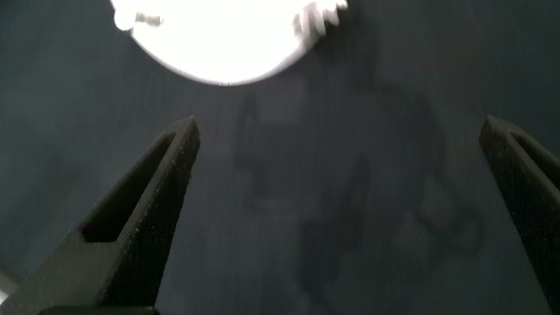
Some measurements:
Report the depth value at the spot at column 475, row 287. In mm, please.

249 mm

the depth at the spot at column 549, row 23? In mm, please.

194 mm

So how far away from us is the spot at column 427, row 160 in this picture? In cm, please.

22.8 cm

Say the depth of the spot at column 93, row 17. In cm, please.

23.5 cm

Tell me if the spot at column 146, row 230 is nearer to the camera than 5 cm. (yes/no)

no

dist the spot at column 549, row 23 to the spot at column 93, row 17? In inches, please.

10.5 in

